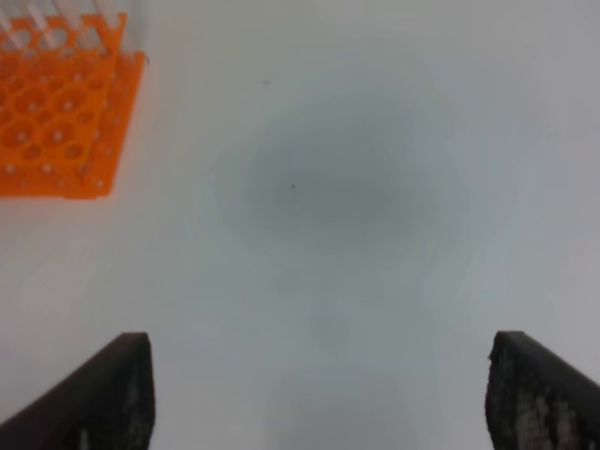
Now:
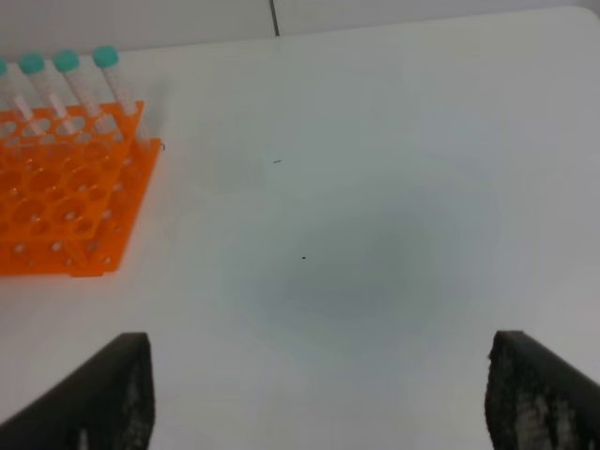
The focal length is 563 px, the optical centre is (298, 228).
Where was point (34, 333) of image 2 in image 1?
[33, 253]
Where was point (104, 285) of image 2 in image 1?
[98, 207]
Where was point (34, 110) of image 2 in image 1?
[12, 19]
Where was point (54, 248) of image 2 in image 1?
[45, 169]
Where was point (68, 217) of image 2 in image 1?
[57, 136]
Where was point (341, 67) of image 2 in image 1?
out of view
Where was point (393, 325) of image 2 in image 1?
[378, 252]
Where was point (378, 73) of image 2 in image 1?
out of view
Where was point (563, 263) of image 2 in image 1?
[542, 194]
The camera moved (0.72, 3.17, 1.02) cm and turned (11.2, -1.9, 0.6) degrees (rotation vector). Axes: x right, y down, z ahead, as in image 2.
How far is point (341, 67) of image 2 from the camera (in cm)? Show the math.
Same point in image 1: out of view, so can't triangulate
Depth by eye ≈ 63.9 cm
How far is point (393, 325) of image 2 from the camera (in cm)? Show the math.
Same point in image 1: (378, 252)
Lens distortion: small
Without the rotation = (378, 252) rotated by (-11.2, 1.9, -0.6) degrees = (401, 364)
Disparity in y = 364 - 325 = 39 px
Pixels from centre = 364 - 228 = 136 px
Depth = (focal length * move down - pixels from centre * move ahead) / disparity = (563 * 3.17 - 136 * 1.02) / 39 = (1784.71 - 138.72) / 39 = 1645.99 / 39 = 42.2 cm
